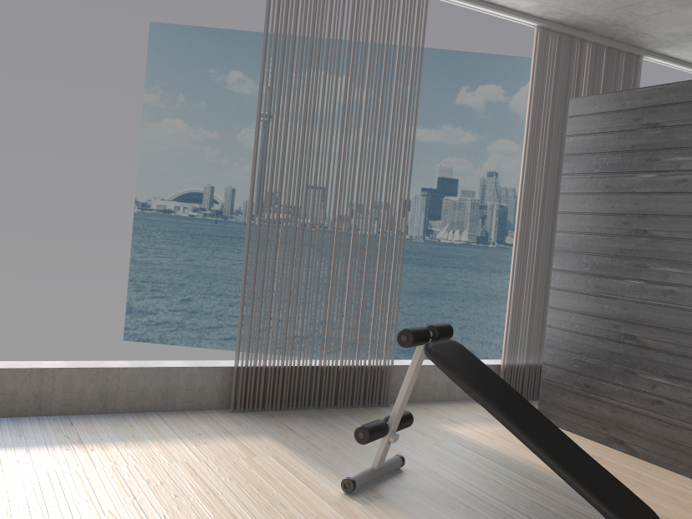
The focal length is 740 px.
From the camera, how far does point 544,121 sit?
17.5ft

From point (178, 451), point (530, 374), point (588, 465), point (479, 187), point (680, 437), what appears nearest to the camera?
point (588, 465)

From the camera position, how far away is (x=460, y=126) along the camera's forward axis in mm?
33749

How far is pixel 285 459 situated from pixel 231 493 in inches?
21.5

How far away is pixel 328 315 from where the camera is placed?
466 centimetres

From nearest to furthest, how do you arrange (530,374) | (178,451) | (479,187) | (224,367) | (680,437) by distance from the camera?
(178,451), (680,437), (224,367), (530,374), (479,187)

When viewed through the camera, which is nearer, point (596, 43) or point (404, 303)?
point (596, 43)

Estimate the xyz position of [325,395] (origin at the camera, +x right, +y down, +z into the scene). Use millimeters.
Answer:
(-129, 861, 4693)

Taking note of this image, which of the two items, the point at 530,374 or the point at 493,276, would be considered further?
the point at 493,276

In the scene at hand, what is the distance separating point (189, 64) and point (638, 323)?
32.6 meters

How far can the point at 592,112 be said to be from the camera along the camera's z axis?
4.65 m

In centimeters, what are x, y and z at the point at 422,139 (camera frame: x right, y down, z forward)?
(351, -551, 3384)

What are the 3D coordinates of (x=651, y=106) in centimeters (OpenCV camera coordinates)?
(178, -89, 425)

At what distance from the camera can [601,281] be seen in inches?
177

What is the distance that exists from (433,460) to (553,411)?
134 cm

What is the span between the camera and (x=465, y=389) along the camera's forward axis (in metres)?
3.01

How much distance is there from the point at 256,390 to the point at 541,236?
2.39 meters

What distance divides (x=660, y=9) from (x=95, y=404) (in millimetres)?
4248

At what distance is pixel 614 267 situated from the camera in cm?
441

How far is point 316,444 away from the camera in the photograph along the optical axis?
3921 millimetres

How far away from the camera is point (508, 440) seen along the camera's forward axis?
170 inches

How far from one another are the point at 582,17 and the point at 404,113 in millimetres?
1498
